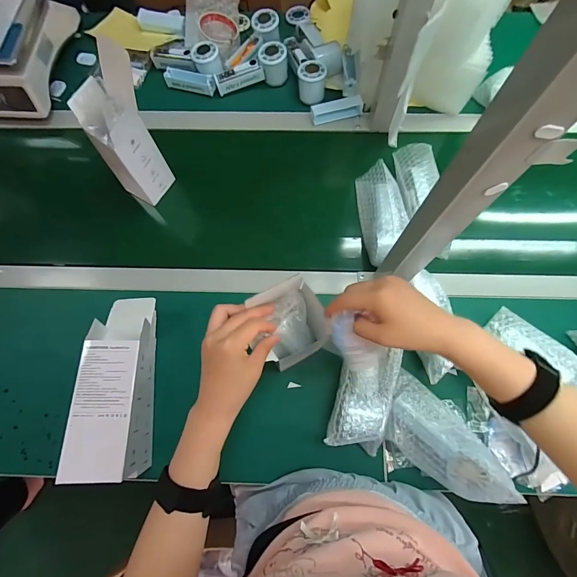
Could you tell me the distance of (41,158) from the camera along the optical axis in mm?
812

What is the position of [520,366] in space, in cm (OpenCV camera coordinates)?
(20.9, 7.0, 30.2)

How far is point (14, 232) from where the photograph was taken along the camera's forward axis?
33.21 inches

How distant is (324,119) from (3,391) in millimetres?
747

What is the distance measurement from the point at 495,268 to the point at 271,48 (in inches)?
23.40

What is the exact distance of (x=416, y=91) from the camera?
680mm

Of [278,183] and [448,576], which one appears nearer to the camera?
[448,576]

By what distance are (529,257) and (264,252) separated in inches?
21.54

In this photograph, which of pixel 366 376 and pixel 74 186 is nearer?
pixel 366 376

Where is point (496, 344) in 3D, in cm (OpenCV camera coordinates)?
(19.1, 5.2, 30.7)

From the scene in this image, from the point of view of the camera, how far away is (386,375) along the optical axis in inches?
18.82

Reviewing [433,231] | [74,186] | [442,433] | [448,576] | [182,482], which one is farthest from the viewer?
[74,186]

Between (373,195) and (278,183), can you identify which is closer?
(373,195)

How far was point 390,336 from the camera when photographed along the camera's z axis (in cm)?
31.7

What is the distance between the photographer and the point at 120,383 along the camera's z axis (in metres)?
0.410

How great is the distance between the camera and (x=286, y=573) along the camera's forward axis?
249 millimetres

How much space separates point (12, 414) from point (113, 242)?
0.586 metres

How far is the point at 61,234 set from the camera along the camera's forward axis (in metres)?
0.914

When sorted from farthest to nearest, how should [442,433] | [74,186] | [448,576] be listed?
[74,186] > [442,433] > [448,576]

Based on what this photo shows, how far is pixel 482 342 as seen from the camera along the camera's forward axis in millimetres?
302

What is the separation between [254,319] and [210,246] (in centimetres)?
49.3

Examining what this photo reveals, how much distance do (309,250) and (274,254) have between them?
0.326ft

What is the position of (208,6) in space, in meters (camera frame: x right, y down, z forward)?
(-0.176, -0.623, 0.741)
